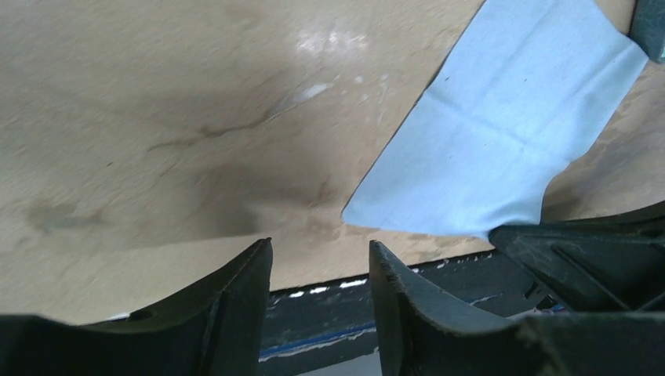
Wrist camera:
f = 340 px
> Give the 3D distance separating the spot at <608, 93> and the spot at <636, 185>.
14.8 cm.
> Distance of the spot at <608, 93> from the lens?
17.9 cm.
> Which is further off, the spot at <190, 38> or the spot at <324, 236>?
The spot at <324, 236>.
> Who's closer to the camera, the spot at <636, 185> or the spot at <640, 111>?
The spot at <640, 111>.
